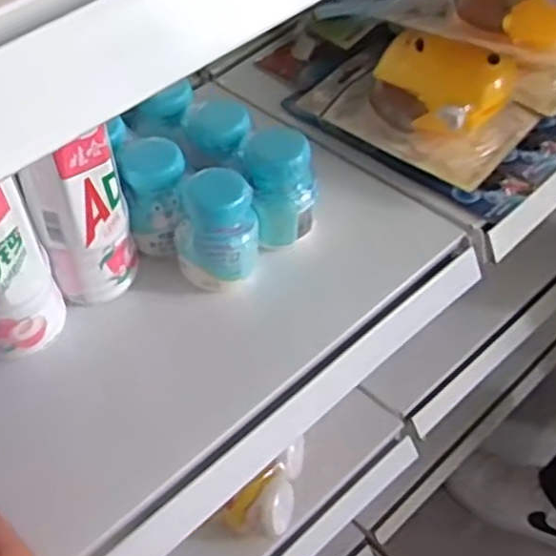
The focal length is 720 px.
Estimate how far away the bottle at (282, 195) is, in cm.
51.6
